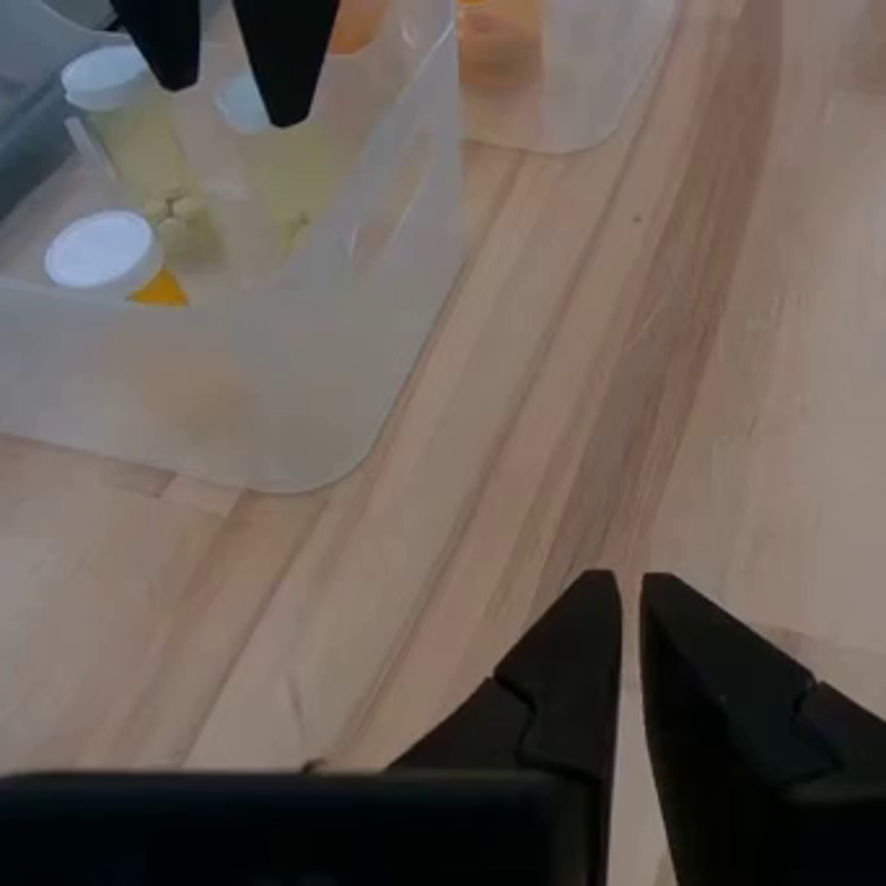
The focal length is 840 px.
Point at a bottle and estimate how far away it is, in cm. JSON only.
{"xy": [120, 99], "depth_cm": 24.9}
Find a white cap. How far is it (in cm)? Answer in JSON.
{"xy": [102, 260], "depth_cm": 20.1}
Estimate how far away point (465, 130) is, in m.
0.335
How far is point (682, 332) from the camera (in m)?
0.271
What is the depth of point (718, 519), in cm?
23.1
